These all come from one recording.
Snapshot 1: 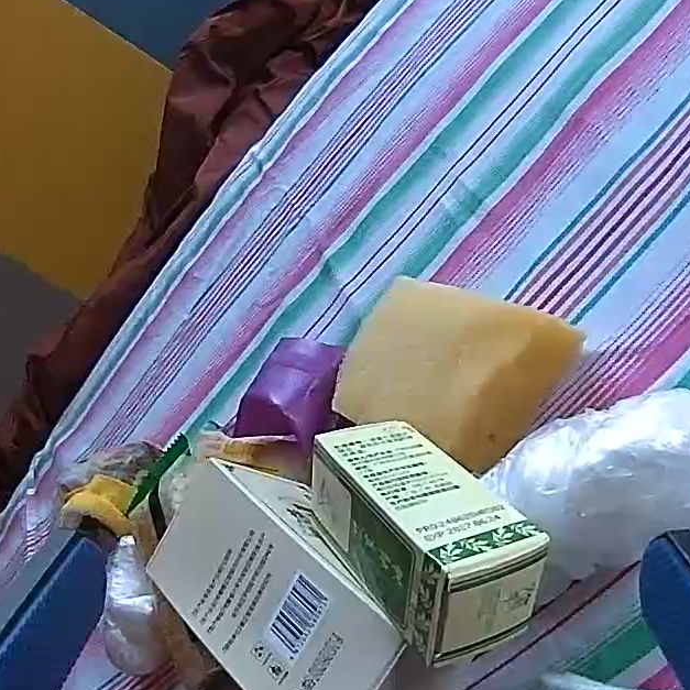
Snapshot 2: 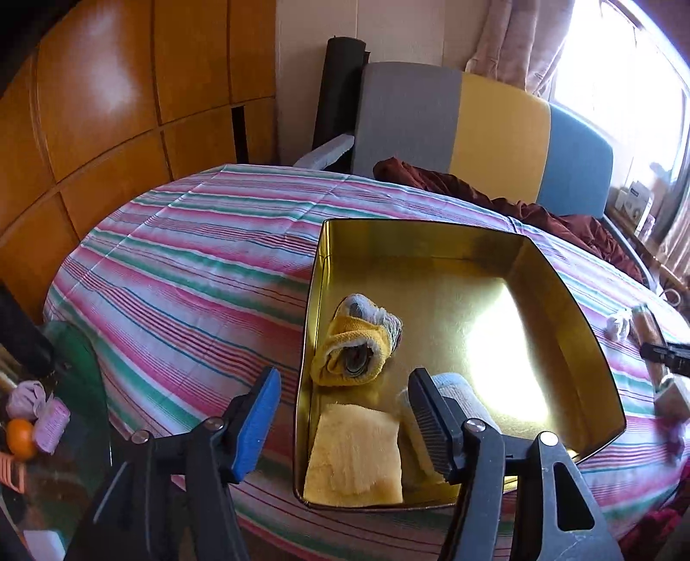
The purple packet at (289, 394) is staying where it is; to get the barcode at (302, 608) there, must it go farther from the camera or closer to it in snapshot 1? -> farther
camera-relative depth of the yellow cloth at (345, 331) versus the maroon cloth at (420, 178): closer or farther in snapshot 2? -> closer
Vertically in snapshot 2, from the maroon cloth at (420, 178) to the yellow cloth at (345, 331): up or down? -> down
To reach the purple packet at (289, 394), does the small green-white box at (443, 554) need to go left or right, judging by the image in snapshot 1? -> left
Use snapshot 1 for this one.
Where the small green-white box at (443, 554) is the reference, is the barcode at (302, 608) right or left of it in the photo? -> left
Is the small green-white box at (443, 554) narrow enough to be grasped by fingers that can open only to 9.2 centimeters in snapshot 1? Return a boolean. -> true
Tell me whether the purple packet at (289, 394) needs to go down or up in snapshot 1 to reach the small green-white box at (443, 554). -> down
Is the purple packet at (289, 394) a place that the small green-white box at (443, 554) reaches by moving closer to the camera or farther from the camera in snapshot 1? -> farther
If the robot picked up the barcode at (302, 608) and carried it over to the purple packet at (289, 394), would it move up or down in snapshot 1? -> up
